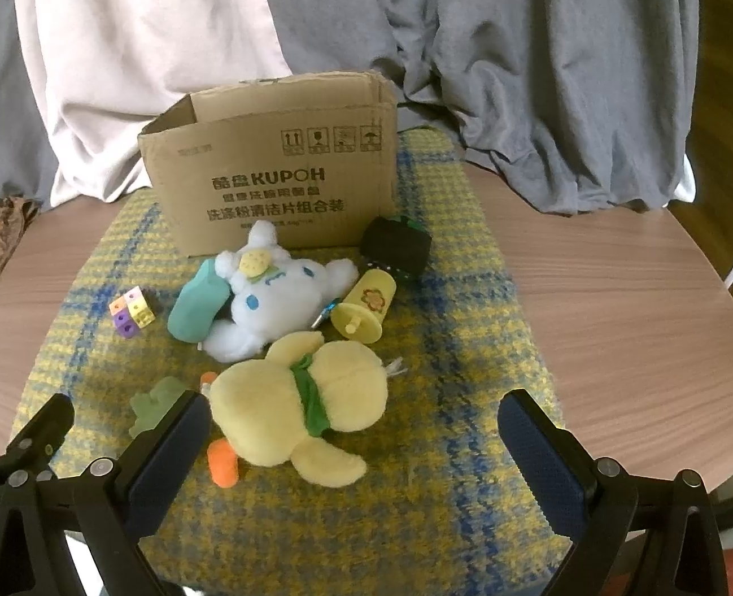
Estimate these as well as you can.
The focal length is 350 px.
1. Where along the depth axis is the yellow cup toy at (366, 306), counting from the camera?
~26.1cm
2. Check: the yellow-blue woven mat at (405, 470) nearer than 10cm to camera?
Nope
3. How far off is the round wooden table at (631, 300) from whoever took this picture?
~31.3cm
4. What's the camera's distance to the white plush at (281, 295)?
~24.6cm
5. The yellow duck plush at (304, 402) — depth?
~19.8cm
